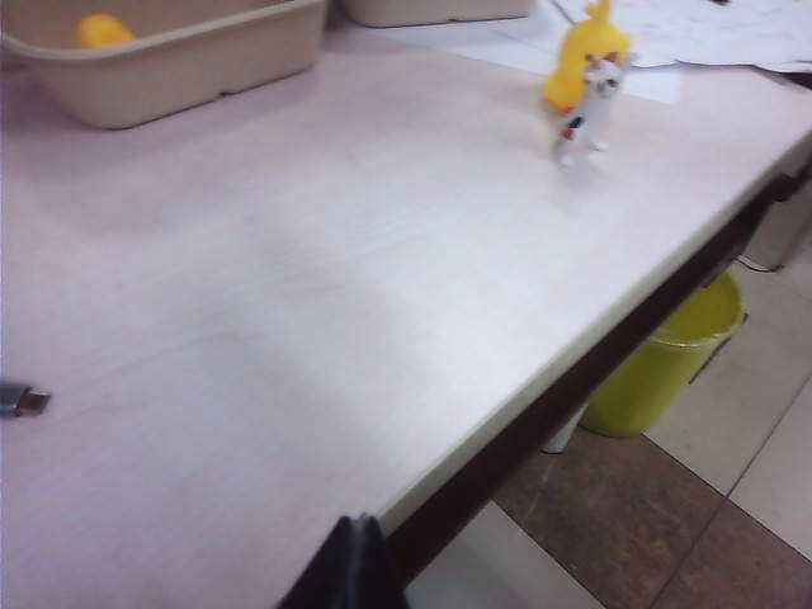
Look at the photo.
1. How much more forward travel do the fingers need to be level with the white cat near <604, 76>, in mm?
I'd say 237 mm.
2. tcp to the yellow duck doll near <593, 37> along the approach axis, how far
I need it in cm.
About 28.4 cm.
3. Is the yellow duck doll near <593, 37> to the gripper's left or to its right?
Hmm, right.
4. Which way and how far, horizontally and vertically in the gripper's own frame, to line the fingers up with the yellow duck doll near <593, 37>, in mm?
It's 103 mm to the right and 55 mm up.
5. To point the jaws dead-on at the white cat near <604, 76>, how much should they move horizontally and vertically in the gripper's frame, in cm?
The sideways and vertical offset from the gripper's axis to the white cat near <604, 76> is 9.8 cm to the right and 4.0 cm up.
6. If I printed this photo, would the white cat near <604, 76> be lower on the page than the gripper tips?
No.
